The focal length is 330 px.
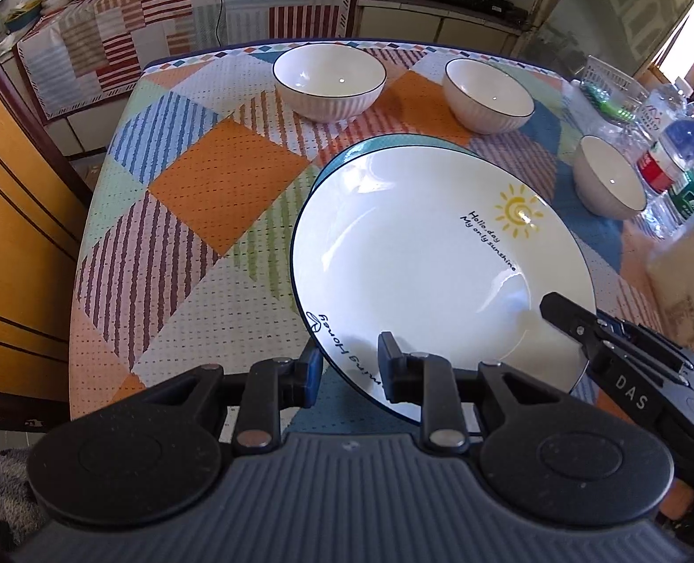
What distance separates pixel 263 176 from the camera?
289mm

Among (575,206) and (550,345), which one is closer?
(550,345)

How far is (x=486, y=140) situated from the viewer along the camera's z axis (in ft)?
1.129

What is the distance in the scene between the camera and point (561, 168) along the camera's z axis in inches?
13.59

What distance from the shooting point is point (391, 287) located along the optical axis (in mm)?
179

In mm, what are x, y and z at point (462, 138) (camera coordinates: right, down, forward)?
(134, -164, 340)

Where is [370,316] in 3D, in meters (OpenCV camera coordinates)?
(0.012, 0.018, 0.170)

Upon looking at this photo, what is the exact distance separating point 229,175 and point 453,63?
28.8 centimetres

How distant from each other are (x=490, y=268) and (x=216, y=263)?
0.202 meters

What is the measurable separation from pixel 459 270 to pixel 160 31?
124.3 cm

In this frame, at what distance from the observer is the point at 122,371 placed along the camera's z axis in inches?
8.08

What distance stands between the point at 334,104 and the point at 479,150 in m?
0.176

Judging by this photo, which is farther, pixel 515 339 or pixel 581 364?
pixel 515 339

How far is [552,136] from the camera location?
1.226 ft

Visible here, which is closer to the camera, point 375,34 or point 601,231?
point 601,231

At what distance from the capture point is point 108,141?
1089 mm

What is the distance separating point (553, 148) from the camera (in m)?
0.361

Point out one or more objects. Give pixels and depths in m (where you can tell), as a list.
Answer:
- orange cabinet (26, 213)
- white plate (415, 267): 0.187 m
- teal plate (344, 158)
